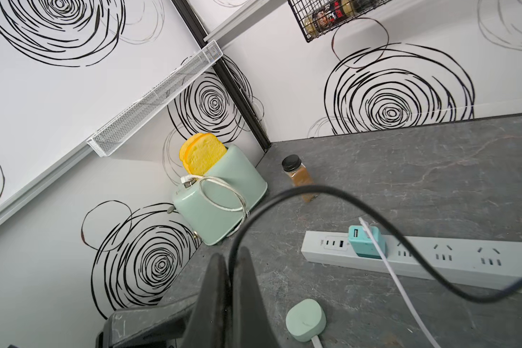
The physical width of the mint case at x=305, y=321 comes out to 6.1cm.
